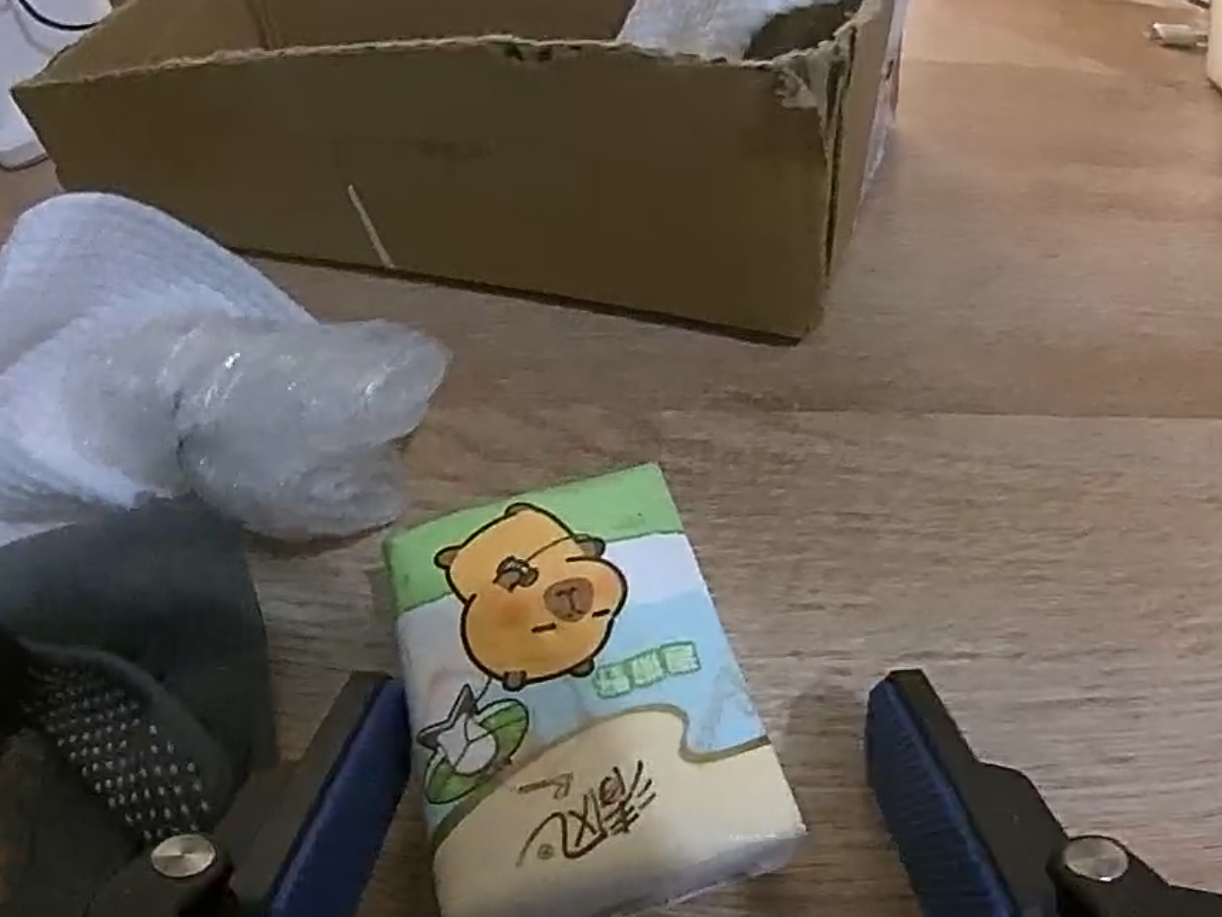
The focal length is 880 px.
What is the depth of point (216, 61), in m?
0.170
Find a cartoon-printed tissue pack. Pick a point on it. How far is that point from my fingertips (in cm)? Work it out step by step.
Where the fingertips would meet: pixel (642, 693), depth ≈ 12.9 cm
Cartoon-printed tissue pack: pixel (586, 703), depth ≈ 11.0 cm
Ahead = object depth − fingertip depth = 11.0 − 12.9 = -1.9 cm
Right of the fingertips ≈ -0.7 cm
Down from the fingertips ≈ -0.4 cm
Straight-line distance = √(ahead² + right² + down²) = √((-1.9)² + (-0.7)² + (-0.4)²) = 2.1 cm
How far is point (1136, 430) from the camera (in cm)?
16.0
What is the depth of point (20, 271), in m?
0.162
